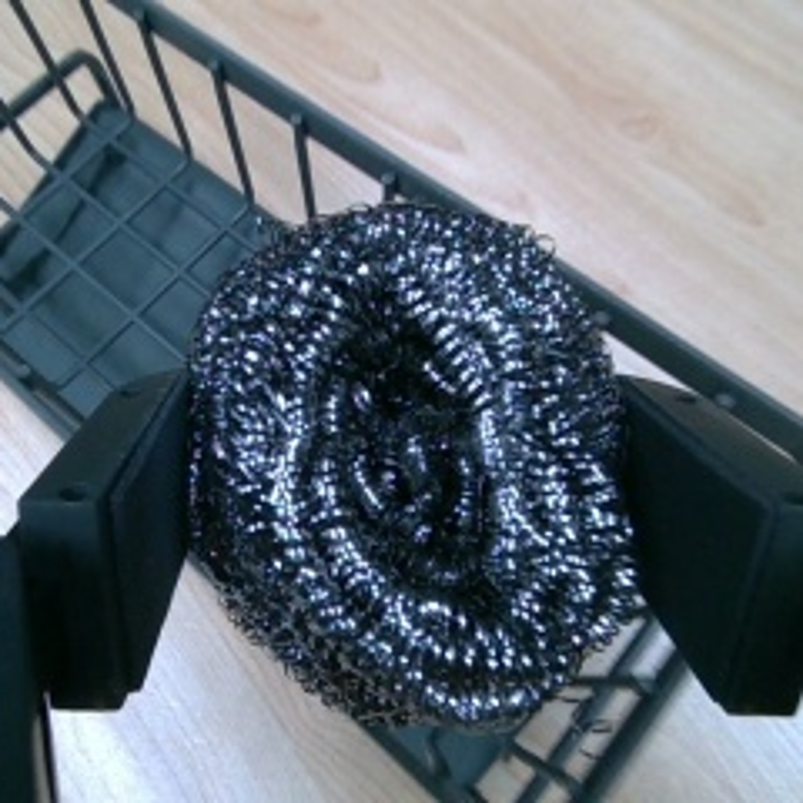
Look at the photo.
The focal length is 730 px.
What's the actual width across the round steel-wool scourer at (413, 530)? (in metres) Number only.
0.052
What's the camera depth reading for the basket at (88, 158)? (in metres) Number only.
0.238
